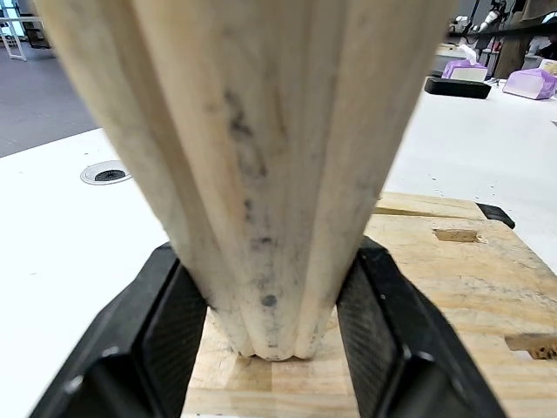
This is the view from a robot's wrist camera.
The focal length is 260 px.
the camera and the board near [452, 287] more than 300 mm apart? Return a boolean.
false
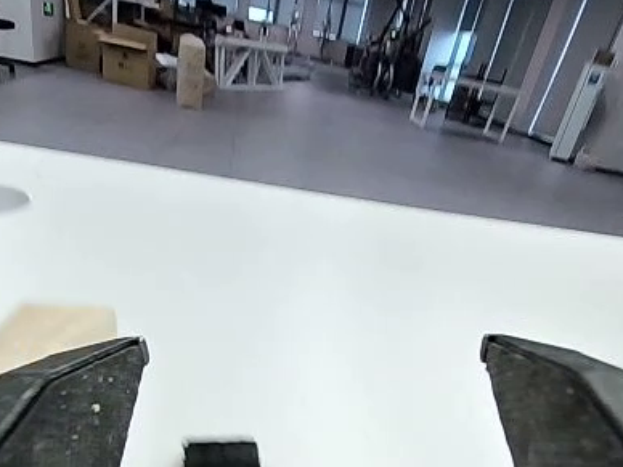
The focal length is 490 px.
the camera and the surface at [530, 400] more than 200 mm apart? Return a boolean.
false
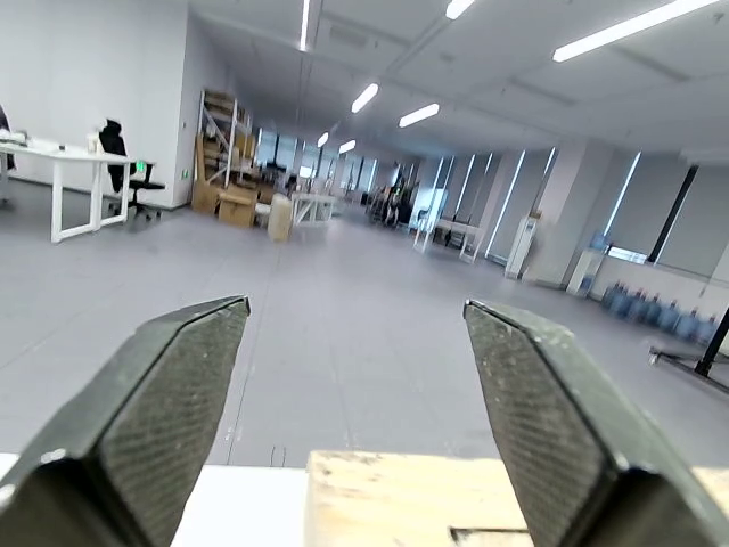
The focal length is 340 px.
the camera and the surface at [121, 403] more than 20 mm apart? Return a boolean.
true
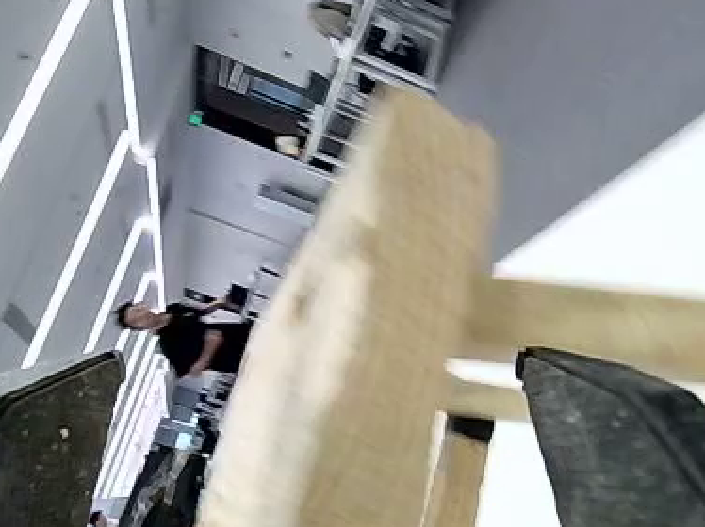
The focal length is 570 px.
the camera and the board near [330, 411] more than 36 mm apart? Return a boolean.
true
